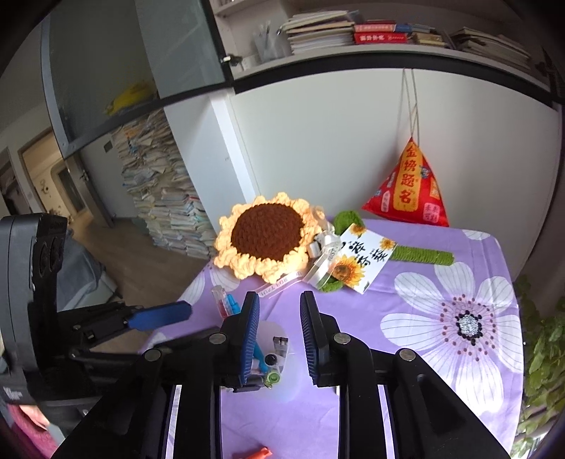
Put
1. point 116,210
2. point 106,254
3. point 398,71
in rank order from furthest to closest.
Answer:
1. point 116,210
2. point 106,254
3. point 398,71

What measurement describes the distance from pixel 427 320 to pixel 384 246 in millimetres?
135

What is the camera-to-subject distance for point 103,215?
2.453 metres

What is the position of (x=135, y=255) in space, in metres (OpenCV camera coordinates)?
(-1.278, 0.125, 1.613)

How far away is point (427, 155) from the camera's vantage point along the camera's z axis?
1.441ft

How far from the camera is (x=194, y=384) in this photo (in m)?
0.052

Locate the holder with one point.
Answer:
[278, 353]

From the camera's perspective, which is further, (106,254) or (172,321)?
(106,254)

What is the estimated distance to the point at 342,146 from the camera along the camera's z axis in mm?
536

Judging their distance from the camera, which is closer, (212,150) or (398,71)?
(398,71)

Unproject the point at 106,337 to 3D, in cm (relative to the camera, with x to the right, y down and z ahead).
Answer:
(-13.3, 7.3, 11.4)

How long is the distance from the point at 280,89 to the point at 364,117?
0.777 feet

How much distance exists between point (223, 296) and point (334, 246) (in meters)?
0.186

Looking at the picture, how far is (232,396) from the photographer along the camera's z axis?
0.718 ft

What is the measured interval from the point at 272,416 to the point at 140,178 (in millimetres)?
1391

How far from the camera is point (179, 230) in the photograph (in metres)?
1.257

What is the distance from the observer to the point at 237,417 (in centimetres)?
19.6

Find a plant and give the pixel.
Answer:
(540, 353)

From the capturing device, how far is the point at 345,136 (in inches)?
20.16
